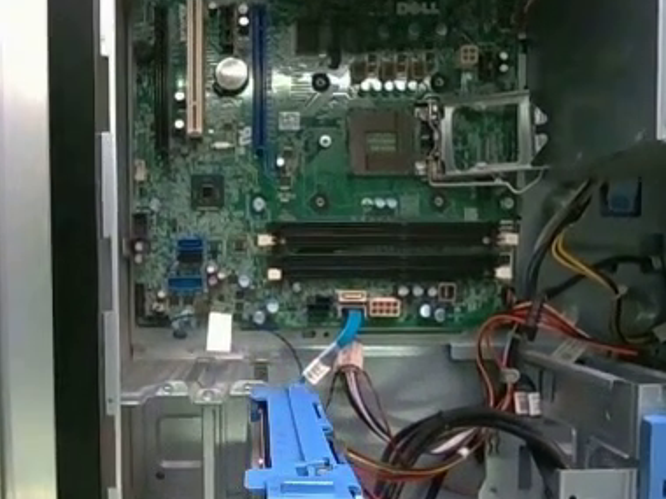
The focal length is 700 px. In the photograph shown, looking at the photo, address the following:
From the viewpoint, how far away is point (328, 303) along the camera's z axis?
17.13 inches

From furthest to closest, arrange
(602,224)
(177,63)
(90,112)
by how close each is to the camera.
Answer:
(602,224), (177,63), (90,112)

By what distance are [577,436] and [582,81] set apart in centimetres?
18.7

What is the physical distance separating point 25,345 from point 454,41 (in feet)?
1.119

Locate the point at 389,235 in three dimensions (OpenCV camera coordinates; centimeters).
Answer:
(3.5, -0.8, 44.5)

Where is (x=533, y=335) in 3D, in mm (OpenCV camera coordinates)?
(116, 51, 418)

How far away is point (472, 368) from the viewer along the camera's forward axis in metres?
0.465

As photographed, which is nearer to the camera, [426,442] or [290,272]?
[426,442]

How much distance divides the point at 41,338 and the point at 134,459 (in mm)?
102

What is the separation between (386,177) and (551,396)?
0.163m

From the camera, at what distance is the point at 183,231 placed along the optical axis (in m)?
0.436

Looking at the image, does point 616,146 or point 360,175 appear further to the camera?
point 360,175

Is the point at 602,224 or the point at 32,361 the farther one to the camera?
the point at 602,224

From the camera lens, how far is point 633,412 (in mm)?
316

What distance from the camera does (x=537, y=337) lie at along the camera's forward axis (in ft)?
1.408

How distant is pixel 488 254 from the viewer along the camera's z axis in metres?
0.452

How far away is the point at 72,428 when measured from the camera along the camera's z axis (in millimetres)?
276

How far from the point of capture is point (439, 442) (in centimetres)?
42.1

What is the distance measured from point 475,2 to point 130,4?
217 mm

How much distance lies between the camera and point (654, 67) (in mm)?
322

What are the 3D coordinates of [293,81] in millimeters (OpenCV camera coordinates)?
(-26, -106, 446)

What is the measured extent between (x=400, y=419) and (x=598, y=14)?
0.853ft

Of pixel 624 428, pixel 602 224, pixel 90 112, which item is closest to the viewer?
pixel 90 112
